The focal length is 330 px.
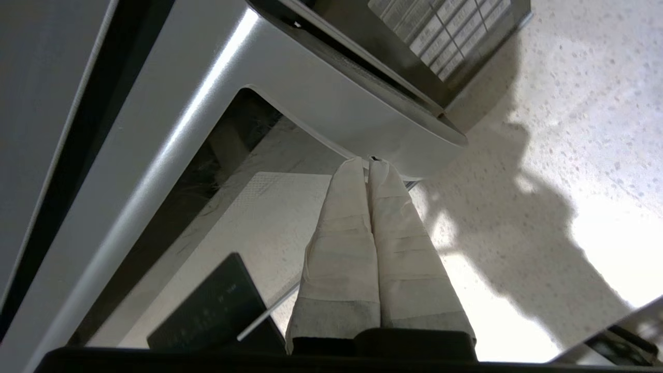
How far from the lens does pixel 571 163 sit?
27.4 centimetres

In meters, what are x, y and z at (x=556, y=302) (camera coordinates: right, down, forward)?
(0.193, 0.099, 0.282)

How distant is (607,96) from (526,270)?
0.158 m

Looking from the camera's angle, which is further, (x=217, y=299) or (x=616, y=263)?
(x=217, y=299)

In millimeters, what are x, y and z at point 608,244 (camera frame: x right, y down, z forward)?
(223, 46, 263)

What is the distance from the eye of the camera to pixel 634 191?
0.254 m

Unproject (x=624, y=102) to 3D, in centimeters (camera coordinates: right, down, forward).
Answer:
(23.0, -6.7, 25.6)

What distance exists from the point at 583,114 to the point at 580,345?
0.639 feet

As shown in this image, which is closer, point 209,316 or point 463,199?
point 463,199

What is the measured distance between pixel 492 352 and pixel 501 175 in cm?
16.6

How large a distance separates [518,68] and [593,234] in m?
0.155

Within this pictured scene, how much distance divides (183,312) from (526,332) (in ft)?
1.287

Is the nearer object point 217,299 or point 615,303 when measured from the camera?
point 615,303

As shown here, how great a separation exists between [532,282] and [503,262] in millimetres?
28

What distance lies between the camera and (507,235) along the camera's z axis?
301 mm

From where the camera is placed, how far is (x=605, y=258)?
10.39 inches

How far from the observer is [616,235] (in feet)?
0.854

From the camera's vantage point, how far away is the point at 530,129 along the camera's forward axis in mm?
290

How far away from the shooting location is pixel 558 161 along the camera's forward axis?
0.279m

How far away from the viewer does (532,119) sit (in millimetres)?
289

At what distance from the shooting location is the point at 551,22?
28.0 centimetres
